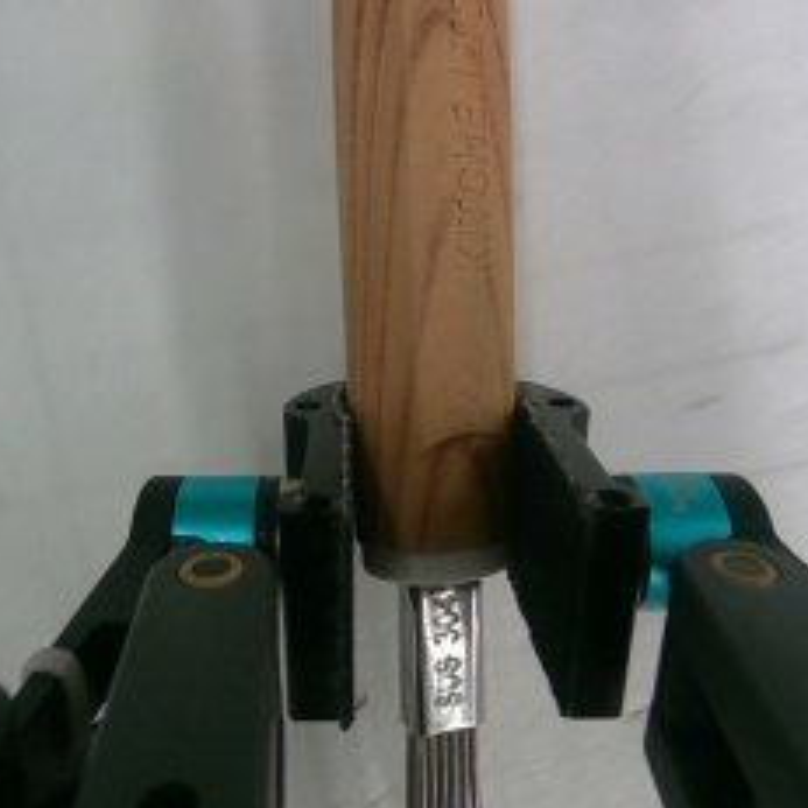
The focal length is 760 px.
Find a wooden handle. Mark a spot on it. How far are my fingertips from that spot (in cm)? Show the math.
Where the fingertips would meet: pixel (409, 463), depth ≈ 11.2 cm
Wooden handle: pixel (417, 47), depth ≈ 8.5 cm
Forward = object depth - fingertip depth = 8.5 - 11.2 = -2.7 cm
Right of the fingertips ≈ -0.1 cm
Down from the fingertips ≈ -4.8 cm
Straight-line distance = sqrt(forward^2 + right^2 + down^2) = sqrt((-2.7)^2 + (-0.1)^2 + (-4.8)^2) = 5.5 cm
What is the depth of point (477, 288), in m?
0.088
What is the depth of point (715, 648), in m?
0.061
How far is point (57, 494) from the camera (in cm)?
11.4
